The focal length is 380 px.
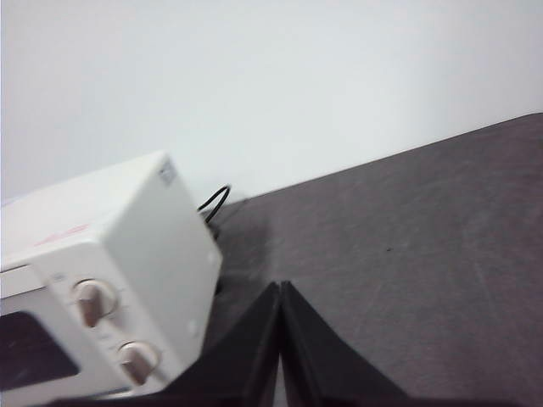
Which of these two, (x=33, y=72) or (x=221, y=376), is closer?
(x=221, y=376)

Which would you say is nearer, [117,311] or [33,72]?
[117,311]

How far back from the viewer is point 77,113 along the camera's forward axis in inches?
27.42

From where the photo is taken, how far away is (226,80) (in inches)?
26.22

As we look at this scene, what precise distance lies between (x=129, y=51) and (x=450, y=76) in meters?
0.546

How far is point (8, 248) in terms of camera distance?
330 mm

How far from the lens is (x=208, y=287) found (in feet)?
1.536

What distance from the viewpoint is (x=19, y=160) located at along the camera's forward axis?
0.741m

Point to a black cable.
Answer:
(216, 204)

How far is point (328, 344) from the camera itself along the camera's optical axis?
0.082 metres

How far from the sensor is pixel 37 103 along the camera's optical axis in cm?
68.7

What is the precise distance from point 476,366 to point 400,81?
19.27 inches

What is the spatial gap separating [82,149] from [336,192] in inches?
19.09

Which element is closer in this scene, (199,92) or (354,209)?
(354,209)

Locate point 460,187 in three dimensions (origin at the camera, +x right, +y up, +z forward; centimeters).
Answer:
(26.9, 2.2, 56.8)

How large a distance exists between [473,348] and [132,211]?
326mm

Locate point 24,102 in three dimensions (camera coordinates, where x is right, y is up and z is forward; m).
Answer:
(-0.455, 0.180, 0.686)

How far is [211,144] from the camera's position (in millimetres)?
725
